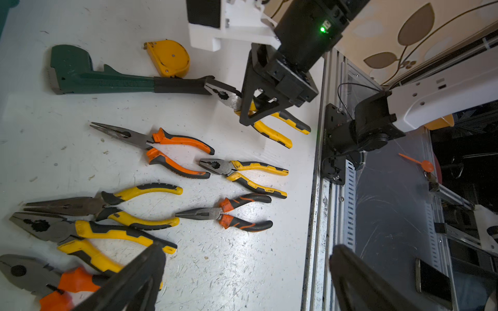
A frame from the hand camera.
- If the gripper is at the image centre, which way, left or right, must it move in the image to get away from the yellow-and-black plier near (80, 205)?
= right
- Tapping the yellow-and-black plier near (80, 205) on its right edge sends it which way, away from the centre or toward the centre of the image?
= away from the centre
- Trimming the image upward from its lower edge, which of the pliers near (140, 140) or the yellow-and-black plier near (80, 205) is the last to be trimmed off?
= the pliers
